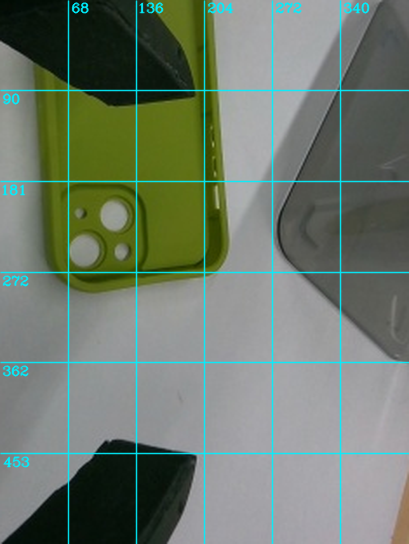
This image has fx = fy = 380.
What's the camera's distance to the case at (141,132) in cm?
about 15.5 cm
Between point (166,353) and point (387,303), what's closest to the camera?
point (166,353)
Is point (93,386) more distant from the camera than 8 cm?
yes
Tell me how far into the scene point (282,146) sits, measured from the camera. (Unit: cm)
about 20.4 cm
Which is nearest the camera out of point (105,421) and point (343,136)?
point (105,421)
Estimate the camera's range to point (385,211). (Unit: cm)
about 15.2 cm
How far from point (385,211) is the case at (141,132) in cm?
about 10.6 cm
